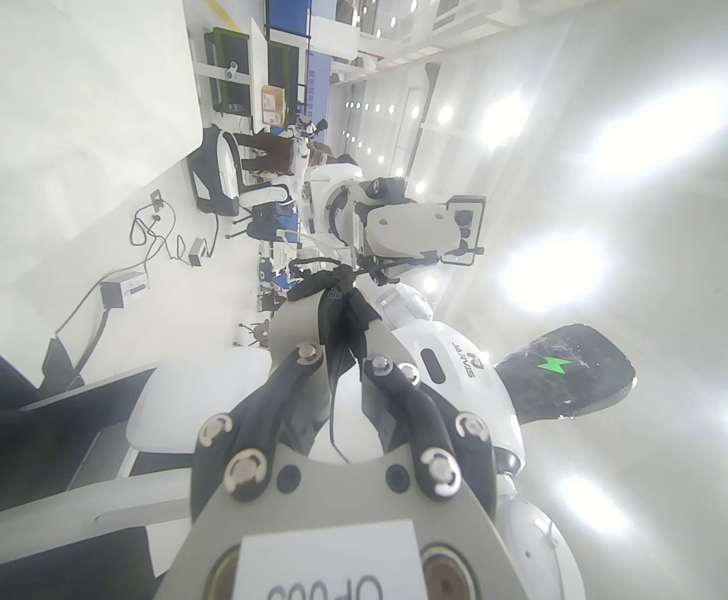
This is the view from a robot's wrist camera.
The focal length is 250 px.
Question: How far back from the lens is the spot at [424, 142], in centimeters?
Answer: 545.9 centimeters

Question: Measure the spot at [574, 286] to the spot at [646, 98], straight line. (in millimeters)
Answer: 2146 millimeters

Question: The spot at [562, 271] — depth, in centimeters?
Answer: 346.4 centimeters

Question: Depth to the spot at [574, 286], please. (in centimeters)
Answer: 335.2 centimeters

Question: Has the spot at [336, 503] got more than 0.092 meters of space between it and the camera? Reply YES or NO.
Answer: NO

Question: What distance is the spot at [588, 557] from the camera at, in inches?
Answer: 112.8 inches

